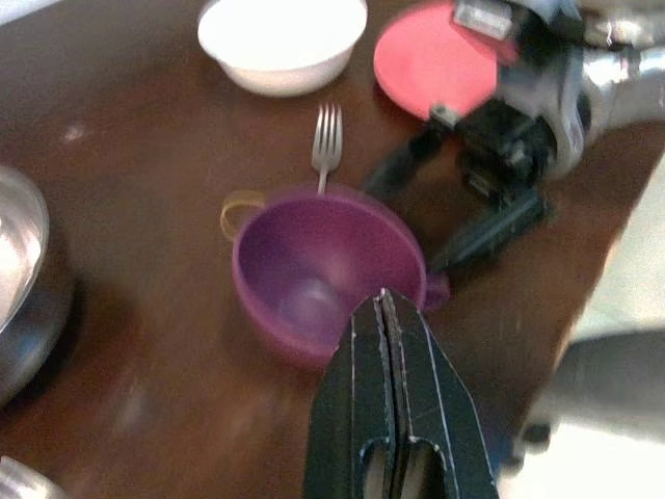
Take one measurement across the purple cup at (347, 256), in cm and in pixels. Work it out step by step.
Physical size ≈ 9.8 cm
Opposite edges: (246, 310), (405, 226)
Size in the image = √((405 - 246)² + (310 - 226)²) = 180 px
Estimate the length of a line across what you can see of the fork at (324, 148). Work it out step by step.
Physical size ≈ 2.4 cm
Opposite edges: (313, 147), (341, 150)
Size in the image = √((341 - 313)² + (150 - 147)²) = 28 px
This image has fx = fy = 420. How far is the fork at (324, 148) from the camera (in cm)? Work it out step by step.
Distance from the camera = focal length · physical size / size in the image = 420 · 2.4 / 28 = 36.0 cm
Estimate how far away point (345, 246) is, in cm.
25.7
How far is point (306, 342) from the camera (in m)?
0.21
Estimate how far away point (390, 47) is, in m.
0.42
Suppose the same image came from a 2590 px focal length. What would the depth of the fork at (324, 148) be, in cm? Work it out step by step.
Distance from the camera = focal length · physical size / size in the image = 2590 · 2.4 / 28 = 222.0 cm
